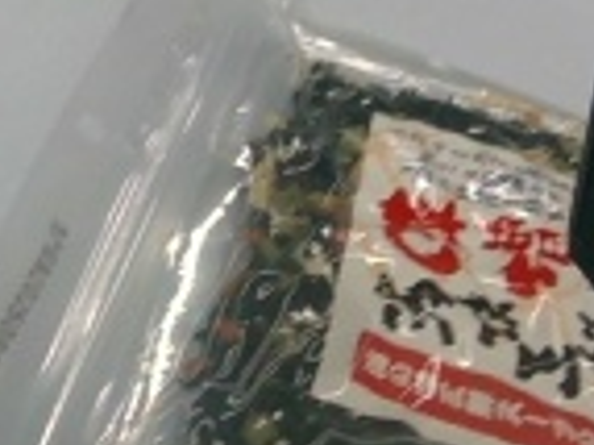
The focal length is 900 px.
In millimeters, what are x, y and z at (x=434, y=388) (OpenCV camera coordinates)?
(27, 34, 195)

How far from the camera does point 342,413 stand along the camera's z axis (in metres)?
0.186

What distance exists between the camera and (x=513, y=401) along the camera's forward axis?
0.645ft

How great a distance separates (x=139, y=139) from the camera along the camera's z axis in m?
0.247

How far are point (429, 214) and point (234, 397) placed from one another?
0.076 m

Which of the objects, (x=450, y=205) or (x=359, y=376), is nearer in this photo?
(x=359, y=376)

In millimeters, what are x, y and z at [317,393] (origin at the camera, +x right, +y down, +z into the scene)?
(3, 34, 187)

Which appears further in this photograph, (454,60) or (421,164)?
(454,60)

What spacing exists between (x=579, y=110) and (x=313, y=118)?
0.362 ft

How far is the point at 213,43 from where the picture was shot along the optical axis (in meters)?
0.288

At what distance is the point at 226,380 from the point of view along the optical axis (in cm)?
18.6

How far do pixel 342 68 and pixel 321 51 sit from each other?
0.034 metres

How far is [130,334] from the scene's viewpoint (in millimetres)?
204

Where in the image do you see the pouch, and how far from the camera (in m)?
[380, 318], 0.202 m

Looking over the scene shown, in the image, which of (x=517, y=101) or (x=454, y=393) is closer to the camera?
(x=454, y=393)

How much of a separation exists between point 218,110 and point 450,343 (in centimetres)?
10.3

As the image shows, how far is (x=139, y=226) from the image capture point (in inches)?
8.87

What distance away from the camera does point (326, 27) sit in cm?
30.9
